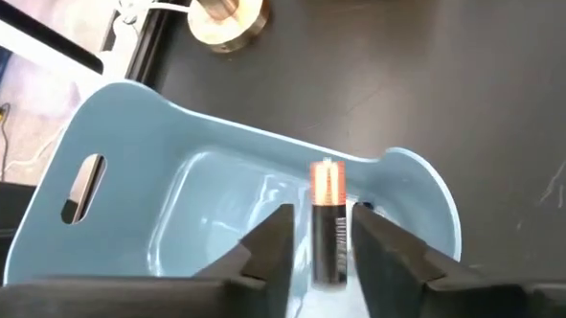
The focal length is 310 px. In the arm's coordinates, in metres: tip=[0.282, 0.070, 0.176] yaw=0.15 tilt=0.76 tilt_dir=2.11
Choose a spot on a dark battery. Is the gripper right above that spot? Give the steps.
Dark battery: pixel (328, 243)
Spot straight below the gripper: (323, 222)
Error right in the image ≈ 0.002 m
Error up in the image ≈ -0.008 m
Image right, in the arm's axes = (cos(yaw), sin(yaw)) = (cos(0.15), sin(0.15)) = (0.989, 0.149)
Image up, in the arm's axes = (-sin(yaw), cos(yaw)) = (-0.149, 0.989)
Move = error right * image right + error up * image up = 0.002 * (0.989, 0.149) + (-0.008) * (-0.149, 0.989) = (0.003, -0.008) m
Target = tip + move = (0.282, 0.070) + (0.003, -0.008) = (0.285, 0.062) m
Length of the move = sqrt(0.003^2 + (-0.008)^2) = 0.009 m
Lined up (within 0.02 m)? 0.009 < 0.02, so yes
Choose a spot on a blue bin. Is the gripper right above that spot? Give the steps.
Blue bin: pixel (206, 203)
Spot straight below the gripper: (323, 222)
Error right in the image ≈ -0.173 m
Error up in the image ≈ 0.058 m
Image right, in the arm's axes = (cos(yaw), sin(yaw)) = (cos(0.15), sin(0.15)) = (0.989, 0.149)
Image up, in the arm's axes = (-sin(yaw), cos(yaw)) = (-0.149, 0.989)
Move = error right * image right + error up * image up = -0.173 * (0.989, 0.149) + 0.058 * (-0.149, 0.989) = (-0.180, 0.032) m
Target = tip + move = (0.282, 0.070) + (-0.180, 0.032) = (0.102, 0.102) m
Length of the move = sqrt((-0.180)^2 + 0.032^2) = 0.183 m
Lined up (within 0.02 m)? 0.183 >= 0.02, so no
